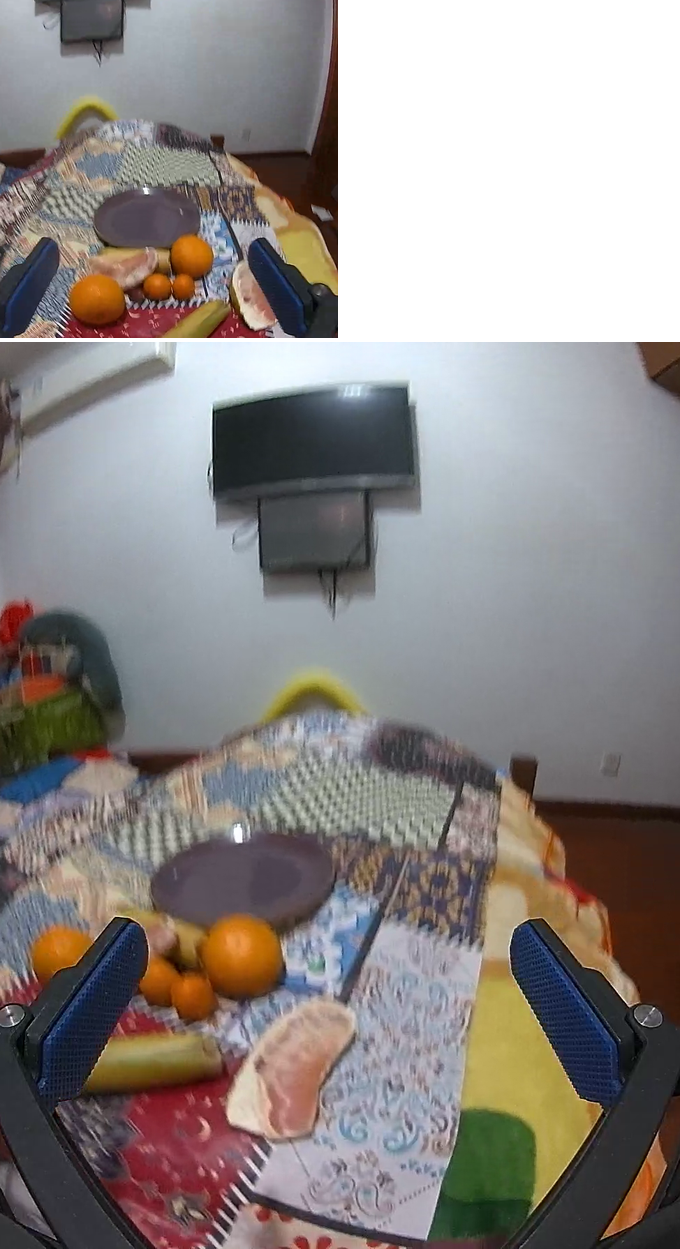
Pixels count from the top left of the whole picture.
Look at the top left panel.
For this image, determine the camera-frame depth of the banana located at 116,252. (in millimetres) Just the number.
316
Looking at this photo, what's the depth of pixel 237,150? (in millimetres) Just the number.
1989
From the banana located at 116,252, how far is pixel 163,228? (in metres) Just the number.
0.108
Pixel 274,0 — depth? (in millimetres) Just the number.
1379
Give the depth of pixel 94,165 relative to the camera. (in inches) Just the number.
23.6
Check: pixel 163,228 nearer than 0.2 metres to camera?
No
